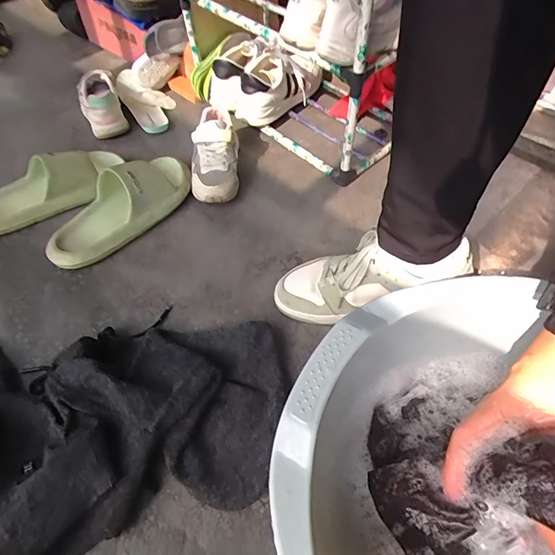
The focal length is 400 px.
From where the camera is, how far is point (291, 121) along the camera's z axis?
796mm

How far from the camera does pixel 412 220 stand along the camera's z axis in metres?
0.40

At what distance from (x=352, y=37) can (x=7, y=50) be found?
2.609ft

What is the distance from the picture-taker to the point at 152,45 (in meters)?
0.78

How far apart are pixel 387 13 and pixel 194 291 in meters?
0.45

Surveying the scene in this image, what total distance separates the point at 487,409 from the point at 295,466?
16.2 centimetres

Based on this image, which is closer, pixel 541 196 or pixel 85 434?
pixel 85 434

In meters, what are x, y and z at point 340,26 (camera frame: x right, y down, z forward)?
(0.080, -0.318, 0.503)

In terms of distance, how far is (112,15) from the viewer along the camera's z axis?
30.75 inches

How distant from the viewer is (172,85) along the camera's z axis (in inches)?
33.68

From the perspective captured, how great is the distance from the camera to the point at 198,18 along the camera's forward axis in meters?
0.74

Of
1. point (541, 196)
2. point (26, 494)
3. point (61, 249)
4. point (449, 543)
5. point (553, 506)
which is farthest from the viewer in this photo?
point (541, 196)

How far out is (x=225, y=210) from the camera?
0.67 m

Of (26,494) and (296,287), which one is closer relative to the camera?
(26,494)

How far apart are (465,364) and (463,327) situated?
0.06 meters

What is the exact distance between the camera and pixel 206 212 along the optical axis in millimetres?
662

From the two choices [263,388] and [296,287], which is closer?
[263,388]

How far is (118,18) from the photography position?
0.80 metres

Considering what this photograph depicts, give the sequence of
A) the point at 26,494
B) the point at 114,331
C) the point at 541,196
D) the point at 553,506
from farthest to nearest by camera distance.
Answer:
the point at 541,196 > the point at 114,331 > the point at 26,494 > the point at 553,506

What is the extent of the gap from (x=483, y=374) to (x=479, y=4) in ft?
1.13

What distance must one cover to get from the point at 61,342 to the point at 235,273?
9.76 inches

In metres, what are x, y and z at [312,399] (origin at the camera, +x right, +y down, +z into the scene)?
(0.026, 0.091, 0.297)

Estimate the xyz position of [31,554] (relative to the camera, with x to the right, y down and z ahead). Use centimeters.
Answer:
(-21.4, 24.0, 34.4)
